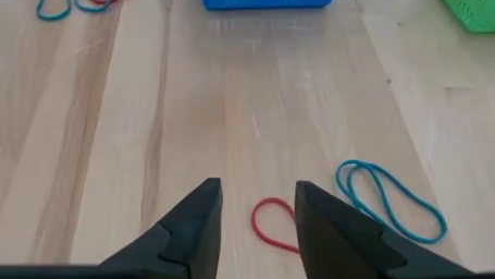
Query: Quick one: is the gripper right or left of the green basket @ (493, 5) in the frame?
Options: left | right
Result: left
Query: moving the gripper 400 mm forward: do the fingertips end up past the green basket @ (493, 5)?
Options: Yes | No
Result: Yes
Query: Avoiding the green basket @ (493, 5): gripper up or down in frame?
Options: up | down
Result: down
